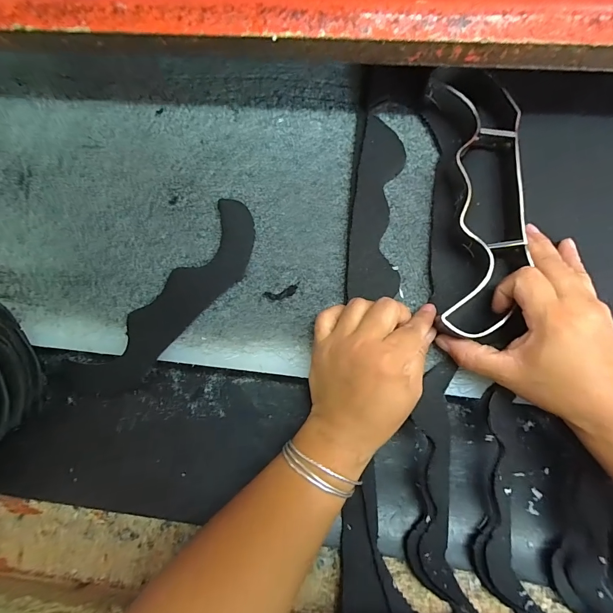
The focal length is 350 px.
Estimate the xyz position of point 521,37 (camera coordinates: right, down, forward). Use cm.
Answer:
(15.7, -19.6, 25.9)

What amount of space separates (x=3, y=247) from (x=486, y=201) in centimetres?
46.5

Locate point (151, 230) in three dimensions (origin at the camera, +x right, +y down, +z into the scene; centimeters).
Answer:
(-15.2, -7.5, 34.7)

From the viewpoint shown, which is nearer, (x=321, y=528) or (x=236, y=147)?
(x=321, y=528)

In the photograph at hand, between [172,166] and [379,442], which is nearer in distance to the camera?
[379,442]

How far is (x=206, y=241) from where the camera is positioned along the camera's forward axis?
34.3 centimetres

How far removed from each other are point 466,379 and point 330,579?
210 millimetres

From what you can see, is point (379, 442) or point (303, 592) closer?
point (379, 442)

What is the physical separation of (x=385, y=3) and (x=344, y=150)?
11.3 cm

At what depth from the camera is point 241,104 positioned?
1.179 ft

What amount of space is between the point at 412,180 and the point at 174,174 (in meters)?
0.234

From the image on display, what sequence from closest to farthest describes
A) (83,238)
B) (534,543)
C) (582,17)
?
(582,17) < (534,543) < (83,238)

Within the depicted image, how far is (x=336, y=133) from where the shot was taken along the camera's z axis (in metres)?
0.350

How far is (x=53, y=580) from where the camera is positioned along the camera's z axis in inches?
12.29

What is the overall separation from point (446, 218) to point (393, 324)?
0.390ft

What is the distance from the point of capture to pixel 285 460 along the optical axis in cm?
27.5

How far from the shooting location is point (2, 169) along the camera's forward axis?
36.1 cm

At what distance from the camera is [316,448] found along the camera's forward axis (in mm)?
270

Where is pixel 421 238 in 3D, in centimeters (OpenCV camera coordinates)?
(10.7, -6.3, 33.0)

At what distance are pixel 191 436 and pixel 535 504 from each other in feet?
1.054

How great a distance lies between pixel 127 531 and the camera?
1.057ft

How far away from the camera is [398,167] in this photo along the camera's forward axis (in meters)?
0.338

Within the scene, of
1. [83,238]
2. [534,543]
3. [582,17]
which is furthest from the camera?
[83,238]
